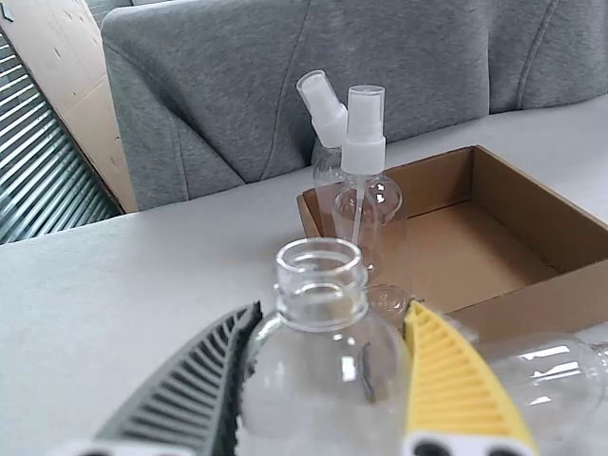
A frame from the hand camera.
the spot at pixel (393, 378) depth from viewpoint	9.8 cm
lens-to-spot at pixel (555, 427) distance	20.7 cm
range offset the spot at pixel (99, 175) behind the spot at pixel (333, 28)	70.5 cm
the spot at pixel (333, 28) / the spot at pixel (99, 175) distance	87.6 cm
camera-to-spot at pixel (67, 76) distance	97.2 cm
the spot at pixel (328, 39) distance from lens	34.2 cm
est. distance the spot at pixel (67, 76) to the spot at pixel (328, 39)	86.1 cm
depth reading for the spot at pixel (174, 262)	38.5 cm
